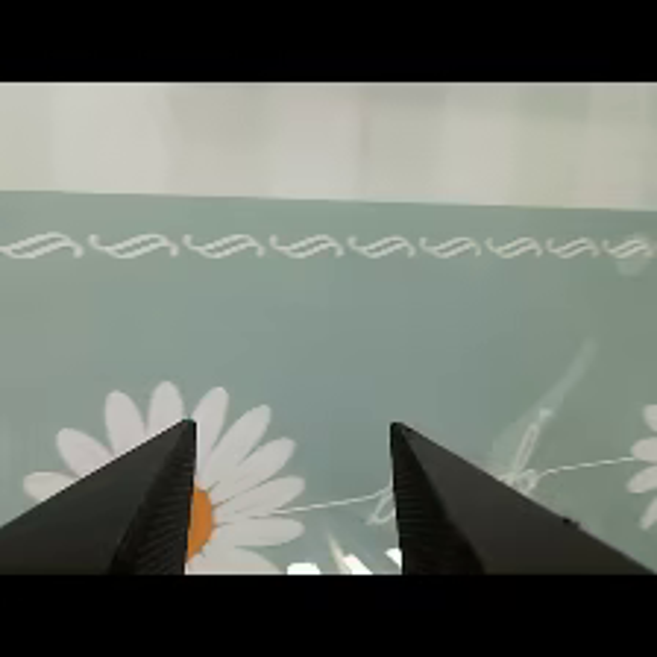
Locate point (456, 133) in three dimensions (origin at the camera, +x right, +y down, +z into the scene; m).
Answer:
(0.066, -0.090, 0.307)

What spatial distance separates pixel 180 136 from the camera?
0.860 ft

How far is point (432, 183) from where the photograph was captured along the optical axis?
308 mm

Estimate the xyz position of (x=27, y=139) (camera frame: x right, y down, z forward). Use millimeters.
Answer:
(-96, -69, 243)

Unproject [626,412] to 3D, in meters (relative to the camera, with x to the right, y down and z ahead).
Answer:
(0.174, 0.039, 0.383)

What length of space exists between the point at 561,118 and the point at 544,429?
0.153 metres

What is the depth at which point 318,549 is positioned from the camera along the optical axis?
320 mm

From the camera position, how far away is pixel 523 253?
335 mm

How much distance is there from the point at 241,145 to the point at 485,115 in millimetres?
114

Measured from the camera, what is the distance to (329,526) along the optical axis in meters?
0.321

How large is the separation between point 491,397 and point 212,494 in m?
0.143

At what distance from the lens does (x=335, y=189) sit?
0.291m

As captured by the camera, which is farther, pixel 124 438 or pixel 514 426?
pixel 514 426

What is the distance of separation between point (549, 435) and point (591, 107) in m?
0.163

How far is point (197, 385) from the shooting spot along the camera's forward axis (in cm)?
28.4

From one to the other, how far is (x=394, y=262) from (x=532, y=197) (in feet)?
0.257

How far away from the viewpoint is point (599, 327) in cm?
36.4

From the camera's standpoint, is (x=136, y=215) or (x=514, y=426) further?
(x=514, y=426)

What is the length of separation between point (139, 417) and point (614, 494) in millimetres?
269

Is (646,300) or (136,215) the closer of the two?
(136,215)

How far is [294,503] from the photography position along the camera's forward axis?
0.311 metres
